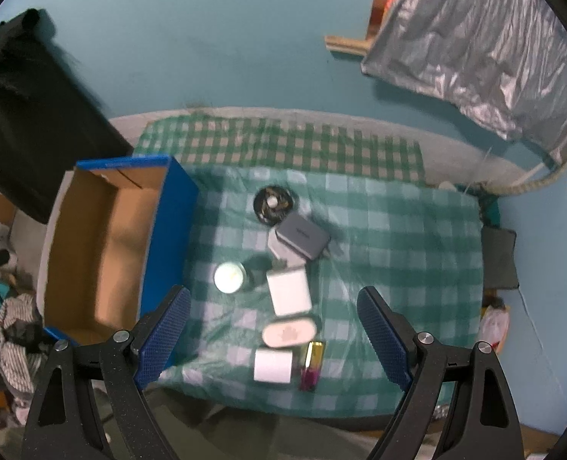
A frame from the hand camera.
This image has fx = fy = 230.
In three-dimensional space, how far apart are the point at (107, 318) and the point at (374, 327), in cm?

Around 44.4cm

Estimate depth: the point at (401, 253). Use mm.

Around 336mm

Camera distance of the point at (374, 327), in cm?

Around 9.2cm

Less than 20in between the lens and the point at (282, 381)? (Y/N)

Y

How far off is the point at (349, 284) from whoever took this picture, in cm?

Around 32.9cm

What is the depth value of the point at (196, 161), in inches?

Around 31.4in

